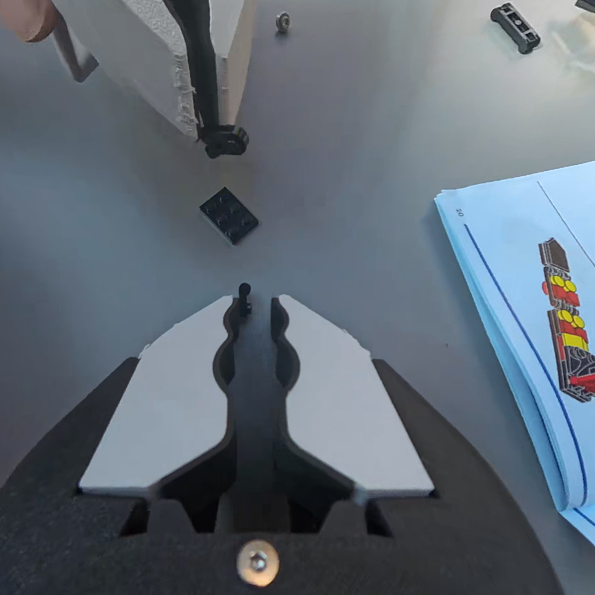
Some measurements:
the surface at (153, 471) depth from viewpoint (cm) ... 5.9
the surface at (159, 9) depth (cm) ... 8.6
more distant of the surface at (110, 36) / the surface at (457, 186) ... surface at (457, 186)
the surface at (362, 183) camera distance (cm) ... 17.1
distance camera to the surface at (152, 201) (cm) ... 16.1
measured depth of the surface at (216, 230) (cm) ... 15.9
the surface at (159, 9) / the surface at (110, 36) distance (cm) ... 1.4
